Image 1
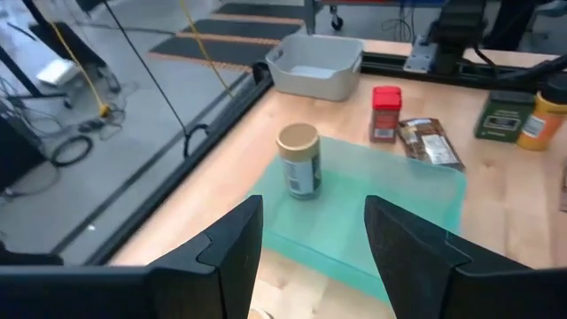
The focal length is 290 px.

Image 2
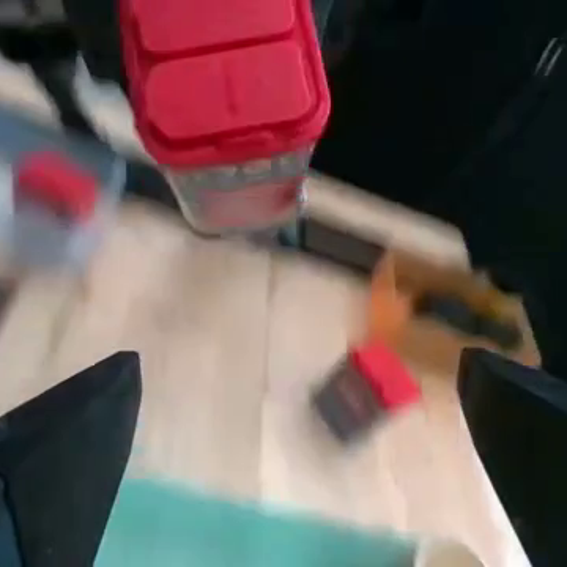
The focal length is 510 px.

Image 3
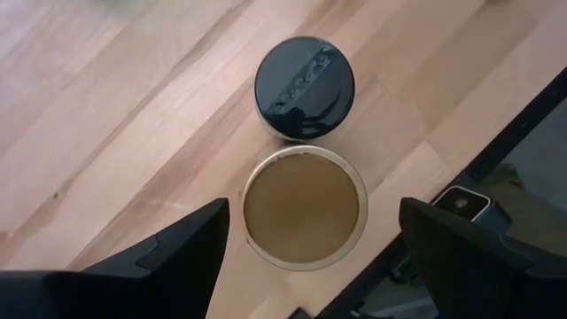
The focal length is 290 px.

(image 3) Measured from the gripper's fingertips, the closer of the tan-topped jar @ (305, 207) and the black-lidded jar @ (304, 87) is the tan-topped jar.
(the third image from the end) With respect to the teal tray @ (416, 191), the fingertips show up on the left side of the frame.
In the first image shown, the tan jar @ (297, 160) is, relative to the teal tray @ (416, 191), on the left.
